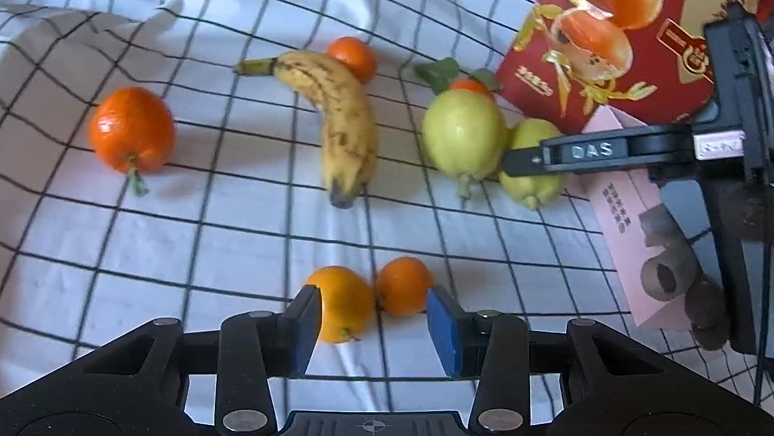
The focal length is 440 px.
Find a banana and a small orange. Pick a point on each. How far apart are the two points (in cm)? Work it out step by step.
Banana: pixel (314, 75), depth ≈ 29.9 cm
Small orange: pixel (349, 51), depth ≈ 32.8 cm
Gap in the image plane ≈ 3.5 cm
Depth gap = 32.8 - 29.9 = 2.9 cm
Straight-line distance = sqrt(gap in the image plane^2 + depth gap^2) = sqrt(3.5^2 + 2.9^2) = 4.5 cm
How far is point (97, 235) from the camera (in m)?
0.187
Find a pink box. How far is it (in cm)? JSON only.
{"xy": [620, 195], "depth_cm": 32.1}
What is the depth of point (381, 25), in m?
0.365
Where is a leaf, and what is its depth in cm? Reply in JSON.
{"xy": [481, 75], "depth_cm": 34.1}
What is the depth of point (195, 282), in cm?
19.2
